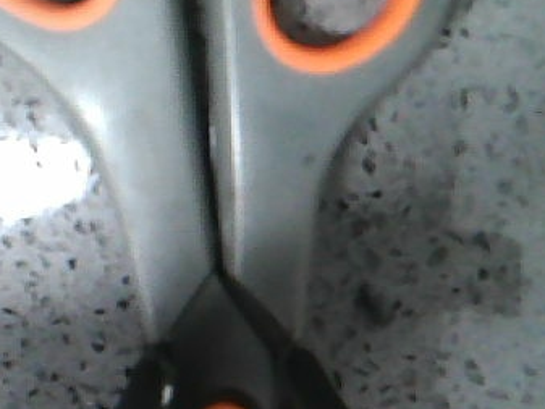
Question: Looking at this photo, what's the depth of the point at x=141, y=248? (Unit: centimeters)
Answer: ~10.8 centimeters

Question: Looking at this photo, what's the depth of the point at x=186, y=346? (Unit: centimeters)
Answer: ~11.0 centimeters

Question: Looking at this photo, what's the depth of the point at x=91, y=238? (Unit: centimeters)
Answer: ~11.2 centimeters

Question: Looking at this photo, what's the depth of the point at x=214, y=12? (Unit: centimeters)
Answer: ~10.2 centimeters

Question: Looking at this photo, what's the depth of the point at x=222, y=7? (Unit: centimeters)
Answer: ~10.1 centimeters

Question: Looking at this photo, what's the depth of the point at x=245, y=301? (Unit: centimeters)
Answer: ~11.1 centimeters

